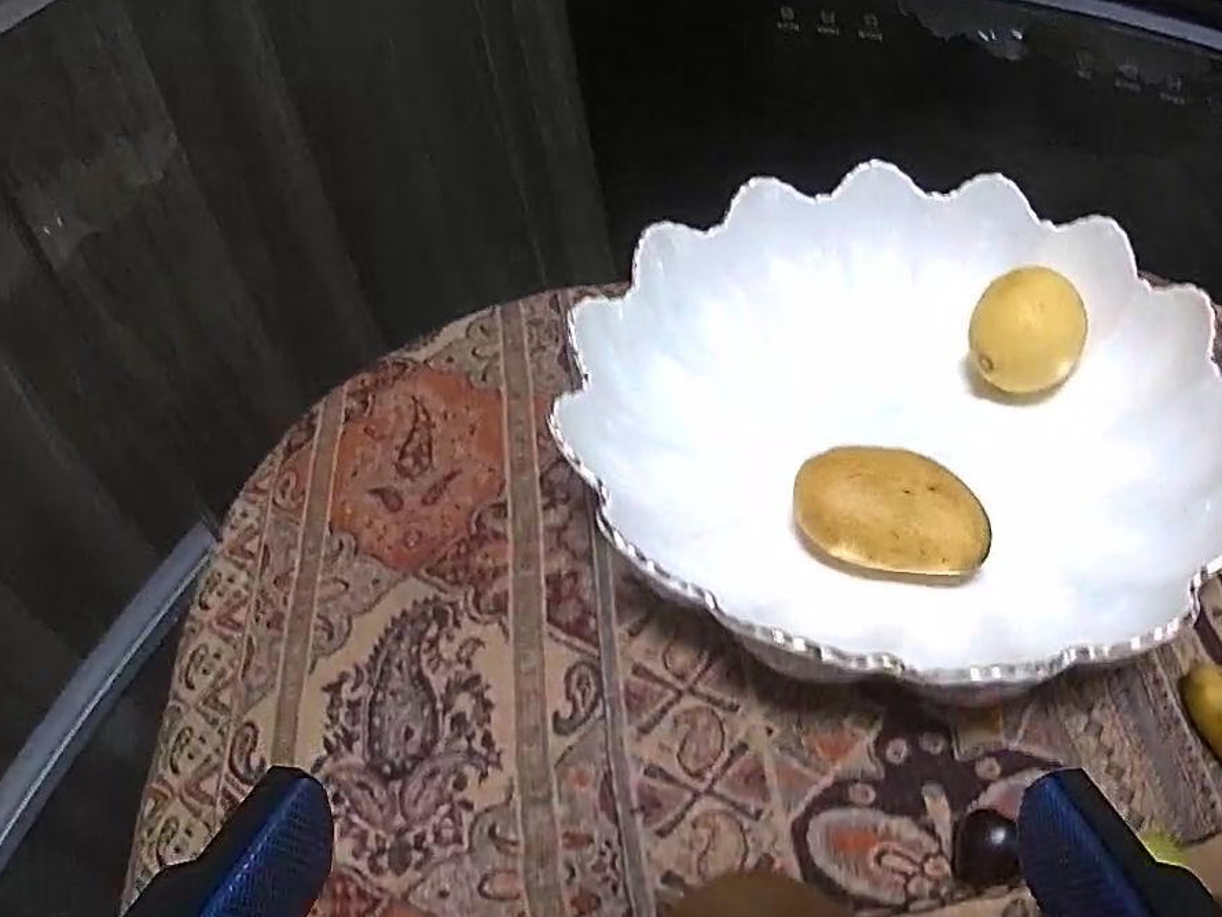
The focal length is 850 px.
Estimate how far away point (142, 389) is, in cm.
39.5
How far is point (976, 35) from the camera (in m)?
0.416
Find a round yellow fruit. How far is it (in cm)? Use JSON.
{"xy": [1027, 329], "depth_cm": 33.8}
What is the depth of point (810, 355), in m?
0.393
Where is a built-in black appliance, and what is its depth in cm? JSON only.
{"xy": [1015, 68], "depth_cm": 42.0}
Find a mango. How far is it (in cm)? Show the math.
Position in the image: (892, 512)
Opposite edges: (791, 505), (990, 523)
Size in pixels = √((990 - 791)² + (523 - 505)²) = 200 px
Real size ≈ 7.5 cm
Depth = focal length · real size / size in pixels = 850 · 7.5 / 200 = 31.9 cm
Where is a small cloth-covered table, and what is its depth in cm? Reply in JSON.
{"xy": [439, 645], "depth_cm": 32.7}
